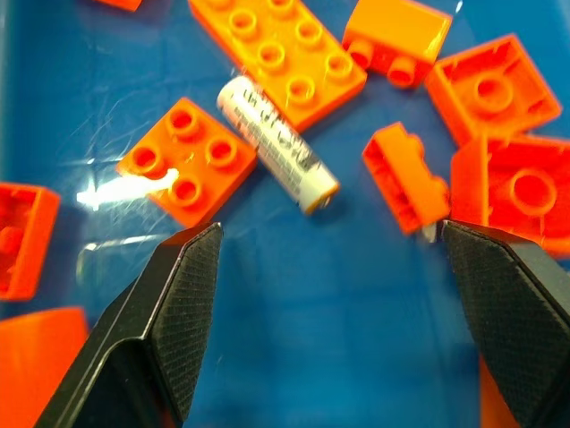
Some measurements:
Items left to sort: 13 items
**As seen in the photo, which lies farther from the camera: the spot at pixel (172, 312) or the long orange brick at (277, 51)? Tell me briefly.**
That would be the long orange brick at (277, 51).

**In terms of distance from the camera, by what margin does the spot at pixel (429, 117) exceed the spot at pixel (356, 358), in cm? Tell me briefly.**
Just about 2.2 cm.

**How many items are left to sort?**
There are 13 items left to sort.

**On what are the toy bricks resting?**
On a blue surface

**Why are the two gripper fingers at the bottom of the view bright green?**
The two gripper fingers are not bright green; they are black.

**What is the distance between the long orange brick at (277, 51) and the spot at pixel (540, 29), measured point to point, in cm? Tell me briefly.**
Around 10.1 cm, point to point.

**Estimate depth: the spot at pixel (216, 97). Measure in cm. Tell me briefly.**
12.7 cm, roughly.

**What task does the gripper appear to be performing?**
The gripper appears to be picking up or sorting small objects scattered before it.

